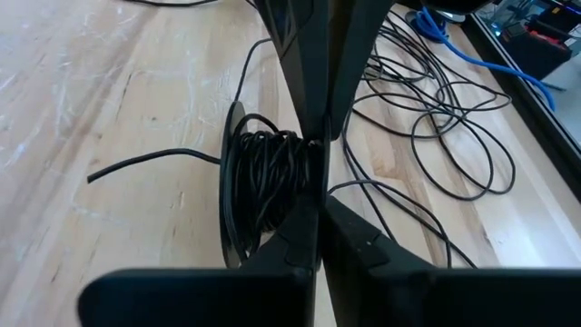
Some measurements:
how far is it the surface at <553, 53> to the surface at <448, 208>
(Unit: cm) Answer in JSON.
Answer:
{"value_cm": 274.5}
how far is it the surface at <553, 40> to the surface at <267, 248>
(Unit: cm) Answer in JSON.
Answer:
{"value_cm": 299.1}
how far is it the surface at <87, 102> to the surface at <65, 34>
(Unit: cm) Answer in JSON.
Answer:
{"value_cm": 6.5}
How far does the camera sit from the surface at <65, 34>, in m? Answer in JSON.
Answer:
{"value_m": 0.196}
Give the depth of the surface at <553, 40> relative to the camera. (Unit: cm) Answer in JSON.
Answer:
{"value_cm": 213.8}
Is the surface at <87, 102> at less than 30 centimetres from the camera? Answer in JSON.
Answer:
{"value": true}
